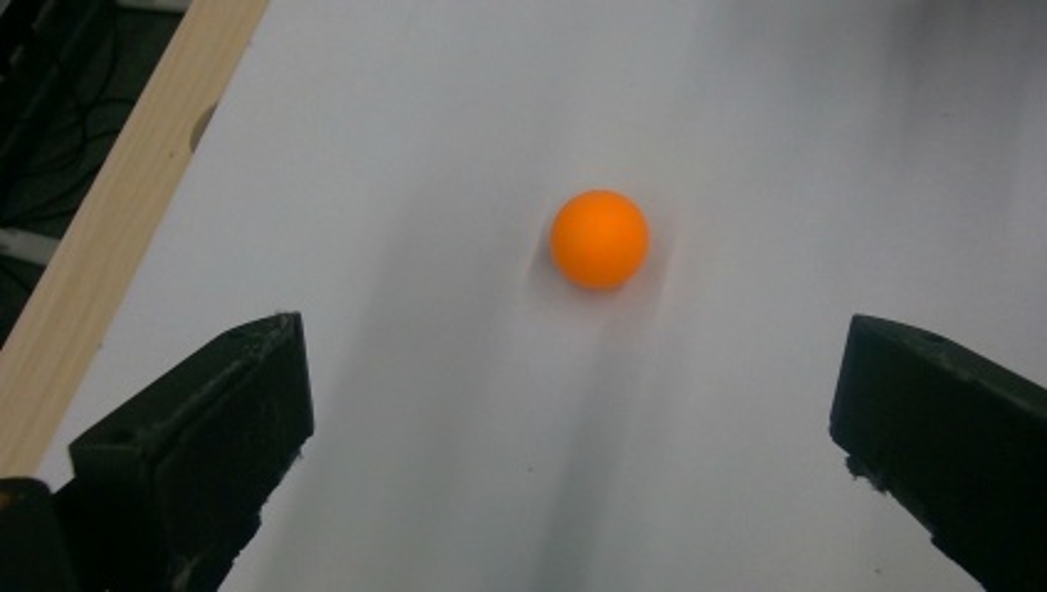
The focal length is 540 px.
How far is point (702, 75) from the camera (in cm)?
26.5
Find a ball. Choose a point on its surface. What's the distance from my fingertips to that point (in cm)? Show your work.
Where the fingertips would meet: pixel (569, 331), depth ~ 11.4 cm
Ball: pixel (598, 238), depth ~ 20.9 cm
Ahead = object depth - fingertip depth = 20.9 - 11.4 = 9.5 cm
Right of the fingertips ~ 2.0 cm
Down from the fingertips ~ -3.0 cm
Total distance = sqrt(ahead**2 + right**2 + down**2) = sqrt(9.5**2 + 2.0**2 + (-3.0)**2) = 10.2 cm
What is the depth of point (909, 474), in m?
0.074
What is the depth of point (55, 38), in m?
1.561
